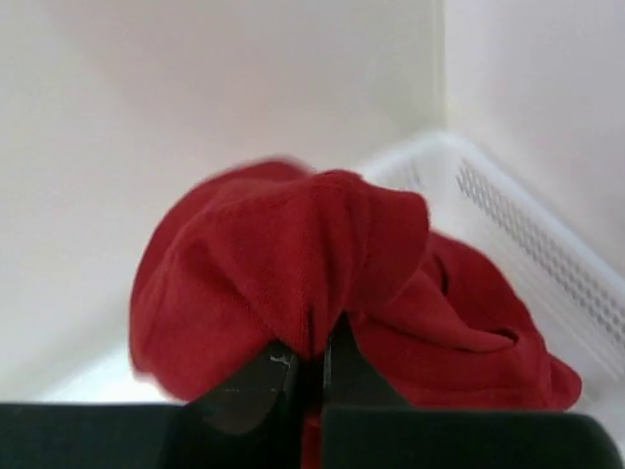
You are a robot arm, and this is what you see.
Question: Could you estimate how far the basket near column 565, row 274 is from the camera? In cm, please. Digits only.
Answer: 46.2

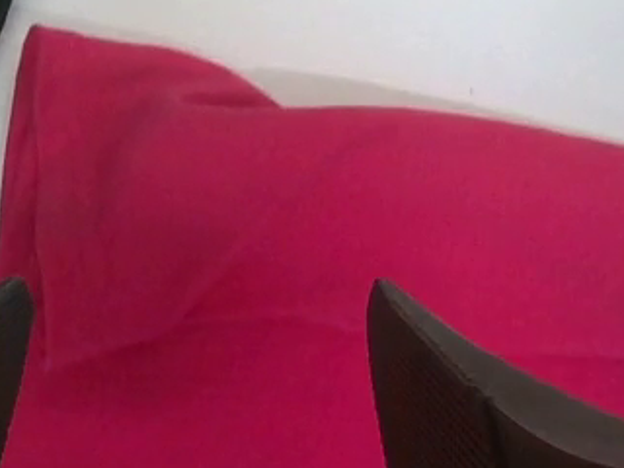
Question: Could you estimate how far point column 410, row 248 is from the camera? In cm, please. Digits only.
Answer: 32.8

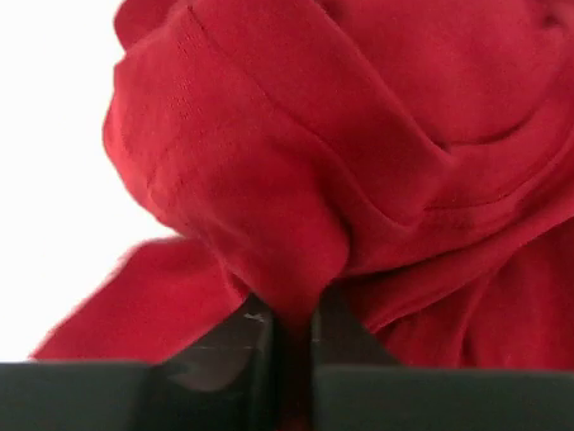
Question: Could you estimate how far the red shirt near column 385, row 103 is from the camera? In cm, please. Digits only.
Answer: 11.3

